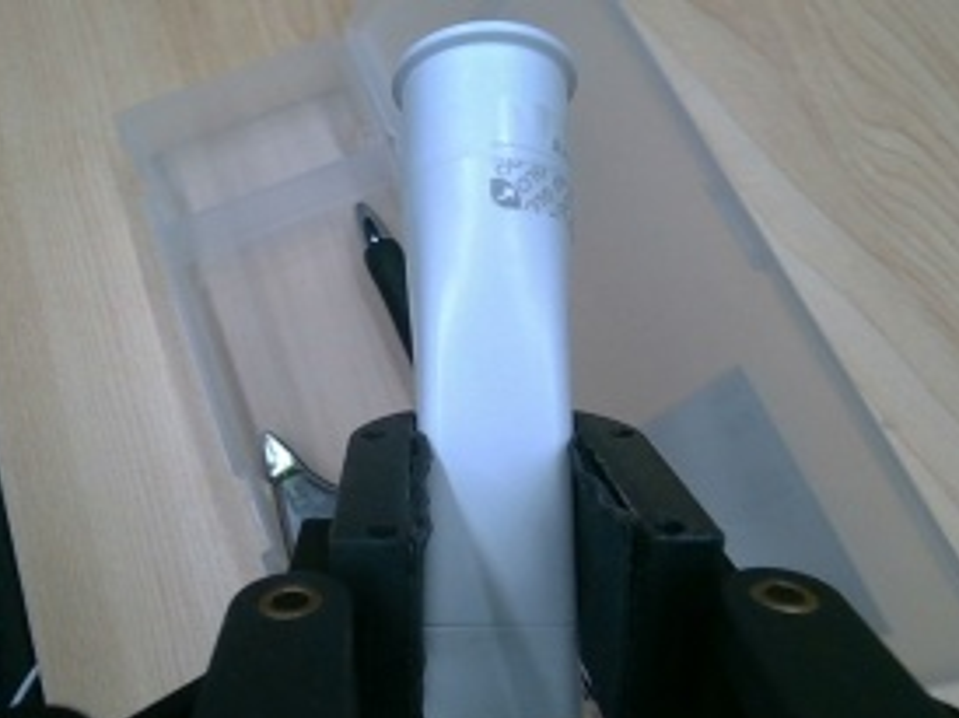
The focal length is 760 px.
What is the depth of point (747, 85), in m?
0.236
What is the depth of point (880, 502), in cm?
19.8
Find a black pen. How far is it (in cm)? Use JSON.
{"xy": [383, 250], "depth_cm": 21.5}
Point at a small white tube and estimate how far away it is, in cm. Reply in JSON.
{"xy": [484, 78], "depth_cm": 10.1}
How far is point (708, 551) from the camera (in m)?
0.074
